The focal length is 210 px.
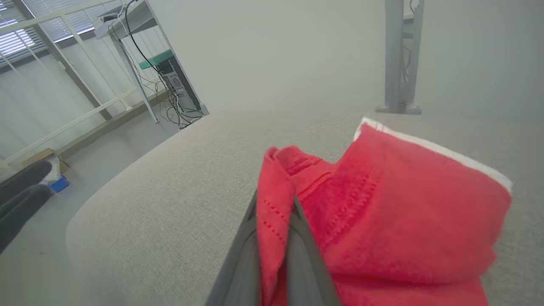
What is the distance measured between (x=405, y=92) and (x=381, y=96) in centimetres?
6.0

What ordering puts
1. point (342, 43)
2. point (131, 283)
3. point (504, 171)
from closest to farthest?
point (504, 171) → point (131, 283) → point (342, 43)

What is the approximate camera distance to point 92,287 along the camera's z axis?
26.7 centimetres

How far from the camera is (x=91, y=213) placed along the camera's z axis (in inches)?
15.76

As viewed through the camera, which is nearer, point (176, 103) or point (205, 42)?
point (205, 42)

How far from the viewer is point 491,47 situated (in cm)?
39.3

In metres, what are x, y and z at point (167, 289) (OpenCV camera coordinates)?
(-0.110, 0.125, 0.217)

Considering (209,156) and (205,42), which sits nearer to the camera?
(209,156)

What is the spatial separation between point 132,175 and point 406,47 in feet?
2.294

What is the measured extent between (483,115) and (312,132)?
444mm

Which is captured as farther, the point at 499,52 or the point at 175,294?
the point at 499,52

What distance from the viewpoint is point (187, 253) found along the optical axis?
0.783 feet

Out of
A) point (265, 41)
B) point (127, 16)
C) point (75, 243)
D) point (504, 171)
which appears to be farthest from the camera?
point (127, 16)

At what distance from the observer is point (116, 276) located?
10.23 inches

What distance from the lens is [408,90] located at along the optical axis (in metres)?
0.545

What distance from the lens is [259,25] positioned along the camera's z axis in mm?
665

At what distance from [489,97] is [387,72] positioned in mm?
228

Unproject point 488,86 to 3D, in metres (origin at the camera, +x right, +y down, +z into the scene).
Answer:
(0.471, -0.183, 0.433)

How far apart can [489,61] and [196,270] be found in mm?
652

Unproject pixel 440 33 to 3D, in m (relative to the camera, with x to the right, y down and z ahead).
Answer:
(0.363, -0.294, 0.433)

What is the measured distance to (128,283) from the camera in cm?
24.3

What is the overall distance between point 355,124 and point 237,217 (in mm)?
246

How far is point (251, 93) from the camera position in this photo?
2.912 ft
